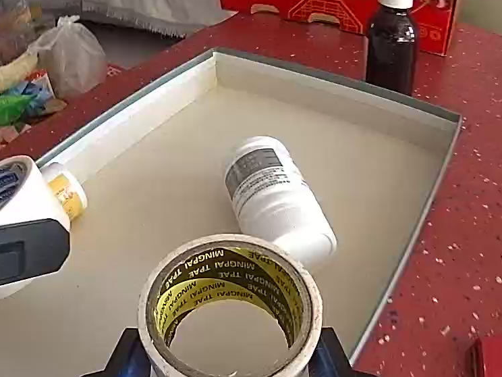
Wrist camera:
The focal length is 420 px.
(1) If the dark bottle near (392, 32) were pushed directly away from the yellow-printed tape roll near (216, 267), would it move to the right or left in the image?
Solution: Right.
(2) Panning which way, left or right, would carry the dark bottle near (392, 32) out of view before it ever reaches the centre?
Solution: Left.
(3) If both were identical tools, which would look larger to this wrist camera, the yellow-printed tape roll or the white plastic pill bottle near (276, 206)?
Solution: The yellow-printed tape roll.
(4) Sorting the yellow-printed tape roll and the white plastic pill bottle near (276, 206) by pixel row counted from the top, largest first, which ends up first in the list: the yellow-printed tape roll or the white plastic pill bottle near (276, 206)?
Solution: The yellow-printed tape roll.
